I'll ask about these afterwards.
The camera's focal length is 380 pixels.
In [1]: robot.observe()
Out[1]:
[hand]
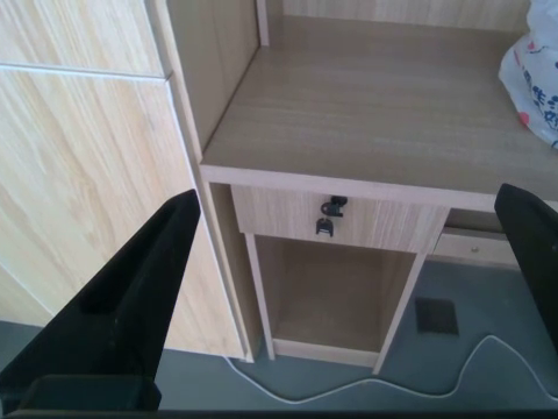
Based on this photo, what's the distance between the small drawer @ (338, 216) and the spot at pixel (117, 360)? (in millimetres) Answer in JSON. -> {"estimate_mm": 394}
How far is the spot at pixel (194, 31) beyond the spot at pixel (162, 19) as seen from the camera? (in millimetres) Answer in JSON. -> {"estimate_mm": 57}
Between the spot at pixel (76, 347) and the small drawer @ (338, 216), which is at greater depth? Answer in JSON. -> {"estimate": "small drawer @ (338, 216)"}
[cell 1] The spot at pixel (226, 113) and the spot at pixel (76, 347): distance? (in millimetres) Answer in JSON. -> {"estimate_mm": 462}
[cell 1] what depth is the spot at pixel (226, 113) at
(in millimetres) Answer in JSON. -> {"estimate_mm": 513}
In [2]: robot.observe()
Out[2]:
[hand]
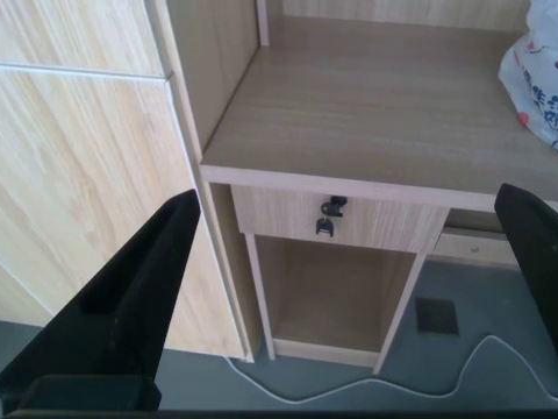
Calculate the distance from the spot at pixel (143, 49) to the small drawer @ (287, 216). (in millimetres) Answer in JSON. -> {"estimate_mm": 247}
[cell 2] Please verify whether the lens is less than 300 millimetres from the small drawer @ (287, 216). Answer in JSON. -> {"estimate": false}
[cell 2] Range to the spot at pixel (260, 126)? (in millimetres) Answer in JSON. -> {"estimate_mm": 494}
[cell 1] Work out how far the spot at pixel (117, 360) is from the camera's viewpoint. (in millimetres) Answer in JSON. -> {"estimate_mm": 80}
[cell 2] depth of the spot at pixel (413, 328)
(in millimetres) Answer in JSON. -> {"estimate_mm": 941}
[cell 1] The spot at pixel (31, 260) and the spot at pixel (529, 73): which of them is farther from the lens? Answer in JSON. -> {"estimate": "spot at pixel (31, 260)"}
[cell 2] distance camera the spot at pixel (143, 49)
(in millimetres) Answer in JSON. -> {"estimate_mm": 358}
